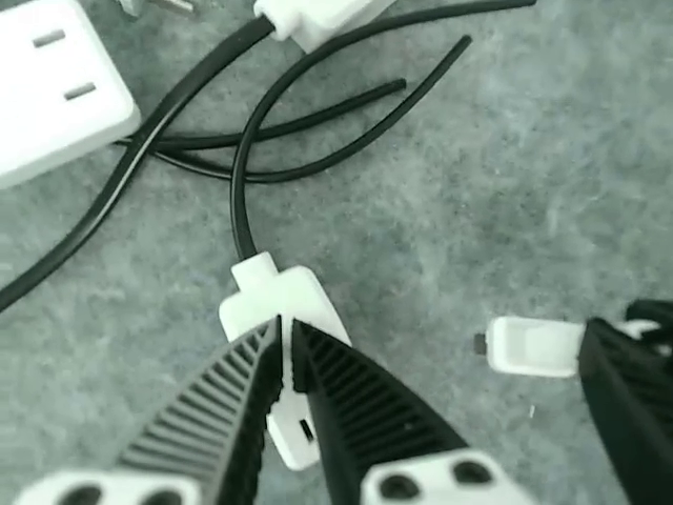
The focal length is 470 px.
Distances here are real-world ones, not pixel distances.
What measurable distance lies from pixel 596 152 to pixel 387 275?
86 millimetres

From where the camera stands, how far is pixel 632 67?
0.168m

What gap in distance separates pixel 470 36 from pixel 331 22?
0.056 m

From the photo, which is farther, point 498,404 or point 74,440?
point 498,404

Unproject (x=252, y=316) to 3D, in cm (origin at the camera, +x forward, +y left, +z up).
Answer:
(12.7, 2.2, -1.7)

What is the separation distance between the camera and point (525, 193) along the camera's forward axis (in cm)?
15.9

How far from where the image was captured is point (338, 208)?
0.147 metres

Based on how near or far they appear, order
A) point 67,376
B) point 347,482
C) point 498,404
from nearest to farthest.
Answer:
point 347,482 < point 67,376 < point 498,404

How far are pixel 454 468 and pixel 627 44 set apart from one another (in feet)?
0.550

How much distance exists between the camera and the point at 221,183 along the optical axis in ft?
0.460

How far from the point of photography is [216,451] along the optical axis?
77 millimetres

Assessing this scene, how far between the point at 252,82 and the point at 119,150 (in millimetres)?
43

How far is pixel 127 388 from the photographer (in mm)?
134

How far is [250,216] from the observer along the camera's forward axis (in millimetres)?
142

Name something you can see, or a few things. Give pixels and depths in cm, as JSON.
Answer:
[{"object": "white outlet socket", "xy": [274, 295], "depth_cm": 12.8}]

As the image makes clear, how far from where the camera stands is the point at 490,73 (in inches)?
6.20

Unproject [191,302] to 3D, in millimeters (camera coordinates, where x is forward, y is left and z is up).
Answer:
(138, 41, -15)
